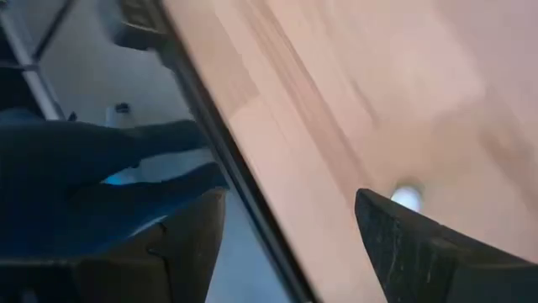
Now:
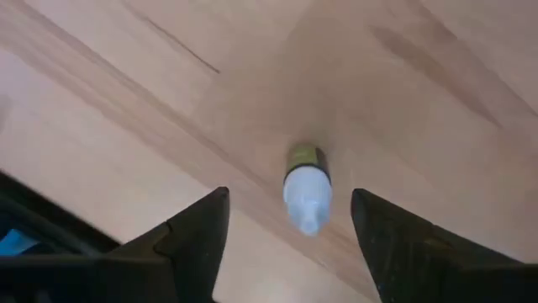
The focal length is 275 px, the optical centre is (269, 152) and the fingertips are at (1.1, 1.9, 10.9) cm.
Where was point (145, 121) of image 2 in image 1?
[323, 132]
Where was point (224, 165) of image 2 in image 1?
[355, 174]
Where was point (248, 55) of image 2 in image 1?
[402, 121]
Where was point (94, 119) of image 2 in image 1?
[295, 119]
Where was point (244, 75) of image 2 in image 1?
[394, 130]
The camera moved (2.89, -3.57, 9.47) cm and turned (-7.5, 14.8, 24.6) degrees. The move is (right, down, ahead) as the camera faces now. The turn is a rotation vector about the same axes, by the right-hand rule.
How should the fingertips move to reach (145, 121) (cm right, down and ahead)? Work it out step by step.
Match in image 1: (323, 132)
Lens distortion: small
With the camera's turn undone = (323, 132) rotated by (7.5, -14.8, -24.6) degrees = (233, 91)
Parallax in x = 233 − 145 = 88 px
Pixels from centre = 233 − 269 = -36 px
Depth = (focal length × move right − pixels from centre × move ahead) ÷ parallax = (275 × 2.89 − (-36) × 9.47) ÷ 88 = (794.75 − (-340.92)) ÷ 88 = 1135.67 ÷ 88 = 12.9 cm
Right of the camera = (x − centre x) × depth ÷ focal length = (145 − 269) × 12.9 ÷ 275 = -5.8 cm
Down from the camera = (y − centre y) × depth ÷ focal length = (121 − 152) × 12.9 ÷ 275 = -1.5 cm
From the fingertips = (right, down, depth) − fingertips = (-5.8, -1.5, 12.9) − (1.1, 1.9, 10.9) = (-6.9, -3.4, 2.0) cm
Between the fingers? no
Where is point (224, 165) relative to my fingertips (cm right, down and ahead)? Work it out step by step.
Match in image 1: (355, 174)
Lens distortion: small
With the camera's turn undone = (355, 174) rotated by (7.5, -14.8, -24.6) degrees = (277, 117)
Parallax in x = 277 − 224 = 53 px
Pixels from centre = 277 − 269 = 8 px
Depth = (focal length × move right − pixels from centre × move ahead) ÷ parallax = (275 × 2.89 − 8 × 9.47) ÷ 53 = (794.75 − 75.76) ÷ 53 = 718.99 ÷ 53 = 13.6 cm
Right of the camera = (x − centre x) × depth ÷ focal length = (224 − 269) × 13.6 ÷ 275 = -2.2 cm
Down from the camera = (y − centre y) × depth ÷ focal length = (165 − 152) × 13.6 ÷ 275 = 0.6 cm
From the fingertips = (right, down, depth) − fingertips = (-2.2, 0.6, 13.6) − (1.1, 1.9, 10.9) = (-3.3, -1.3, 2.7) cm
Between the fingers? no
